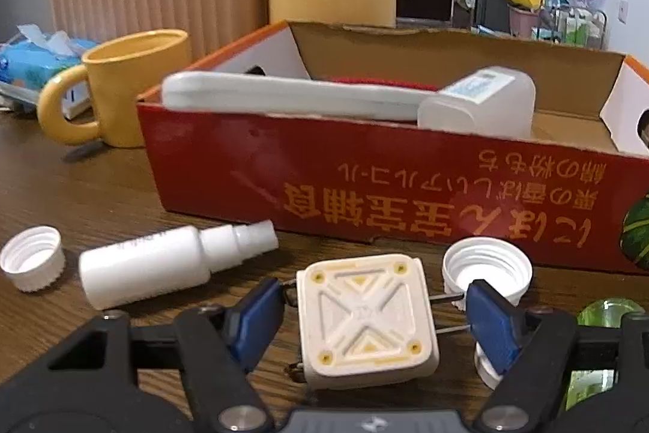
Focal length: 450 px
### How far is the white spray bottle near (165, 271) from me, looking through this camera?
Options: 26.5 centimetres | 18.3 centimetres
18.3 centimetres

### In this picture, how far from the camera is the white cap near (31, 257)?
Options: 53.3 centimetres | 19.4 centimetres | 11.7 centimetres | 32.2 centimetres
19.4 centimetres

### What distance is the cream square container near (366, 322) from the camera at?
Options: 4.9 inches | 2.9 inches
4.9 inches

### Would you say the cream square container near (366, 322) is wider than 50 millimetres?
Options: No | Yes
No

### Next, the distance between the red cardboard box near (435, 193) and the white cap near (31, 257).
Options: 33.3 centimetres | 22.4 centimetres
22.4 centimetres

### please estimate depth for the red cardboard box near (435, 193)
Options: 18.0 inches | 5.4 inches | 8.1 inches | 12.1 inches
8.1 inches

